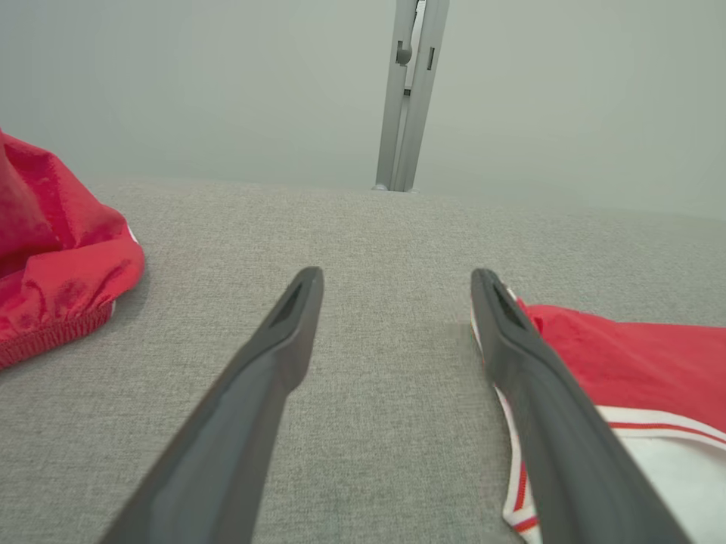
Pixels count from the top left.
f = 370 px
**Question:** How much distance separates the camera from the point at (260, 397) in millimeters?
**Answer:** 70

**Question:** depth of the point at (565, 170)
[millimeters]
**Answer:** 777

**Question:** The point at (376, 165) or the point at (383, 300): which one is nearer the camera?
**Answer:** point at (383, 300)

**Question:** What depth would a depth sensor at the camera report for the point at (199, 153) in millimeters?
**Answer:** 704

**Question:** depth of the point at (212, 251)
[millimeters]
**Answer:** 297

**Question:** What's the 3D distance the point at (383, 300) to the point at (565, 170) in millimeters?
**Answer:** 708

**Question:** What's the as-the-crow-flies distance from the point at (260, 397) to the point at (199, 153) in millimeters?
**Answer:** 739

**Question:** Please report the distance between the lens and the point at (631, 331). [millimeters]
**Answer:** 252

